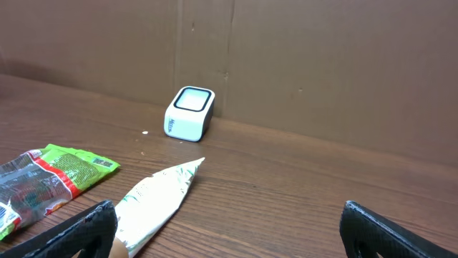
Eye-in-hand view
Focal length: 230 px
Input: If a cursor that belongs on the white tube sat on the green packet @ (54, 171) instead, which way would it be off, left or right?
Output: left
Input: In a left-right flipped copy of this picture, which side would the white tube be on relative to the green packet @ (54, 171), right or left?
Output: left
